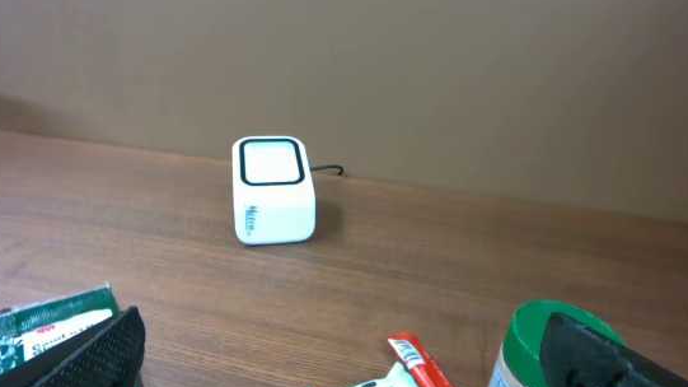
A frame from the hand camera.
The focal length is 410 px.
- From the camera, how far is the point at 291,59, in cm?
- About 58.8 cm
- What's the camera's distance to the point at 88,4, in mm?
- About 606 mm
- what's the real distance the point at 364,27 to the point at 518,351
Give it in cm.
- About 44.9 cm
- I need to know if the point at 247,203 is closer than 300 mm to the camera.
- No
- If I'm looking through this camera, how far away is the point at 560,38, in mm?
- About 514 mm
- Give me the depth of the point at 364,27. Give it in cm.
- About 55.0 cm
